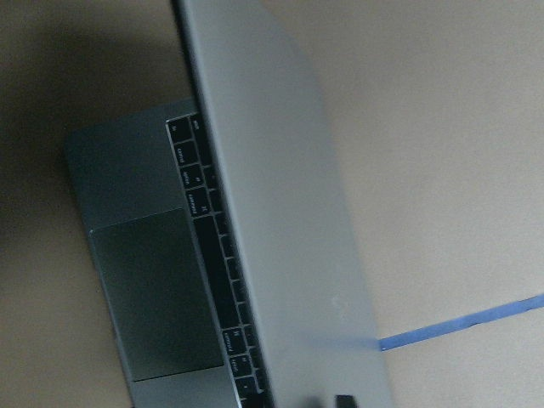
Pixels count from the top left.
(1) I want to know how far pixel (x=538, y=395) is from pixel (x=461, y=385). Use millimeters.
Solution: 58 mm
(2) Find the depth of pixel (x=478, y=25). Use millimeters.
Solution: 286 mm
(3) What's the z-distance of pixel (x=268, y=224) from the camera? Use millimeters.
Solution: 137 mm
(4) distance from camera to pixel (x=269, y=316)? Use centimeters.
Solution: 12.2 cm
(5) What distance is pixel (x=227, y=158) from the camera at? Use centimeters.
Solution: 11.7 cm
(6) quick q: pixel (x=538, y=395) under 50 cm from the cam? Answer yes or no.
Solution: yes
